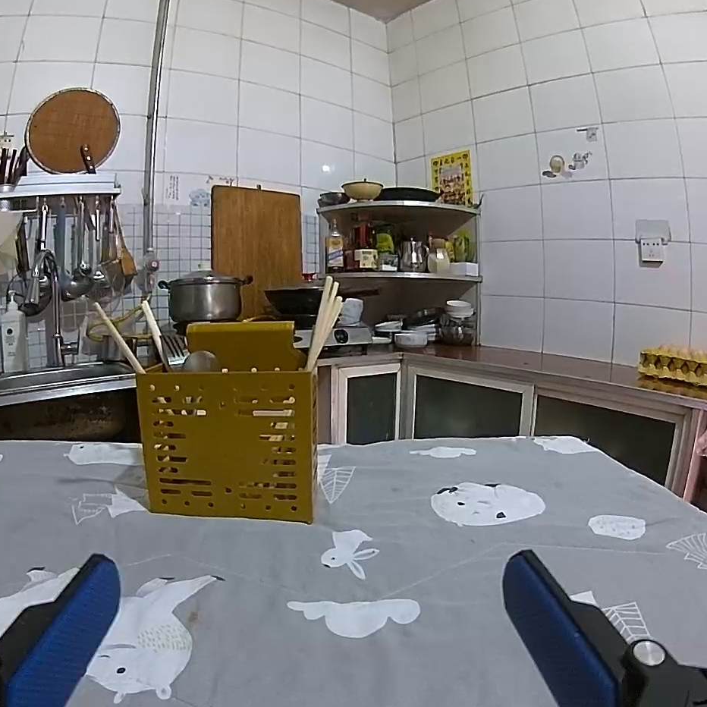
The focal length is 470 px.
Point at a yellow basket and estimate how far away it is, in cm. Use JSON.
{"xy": [229, 441], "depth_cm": 38.9}
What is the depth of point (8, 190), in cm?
121.8
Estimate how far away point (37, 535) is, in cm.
34.3
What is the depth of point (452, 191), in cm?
201.6
